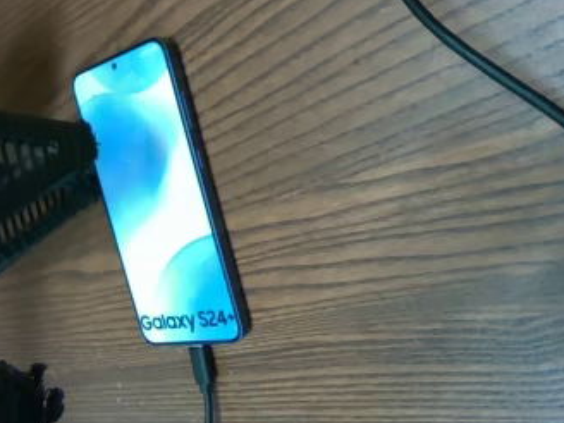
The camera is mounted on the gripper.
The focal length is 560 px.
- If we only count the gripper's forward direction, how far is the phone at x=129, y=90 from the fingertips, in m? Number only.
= 0.210
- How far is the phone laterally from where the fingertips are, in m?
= 0.098 left
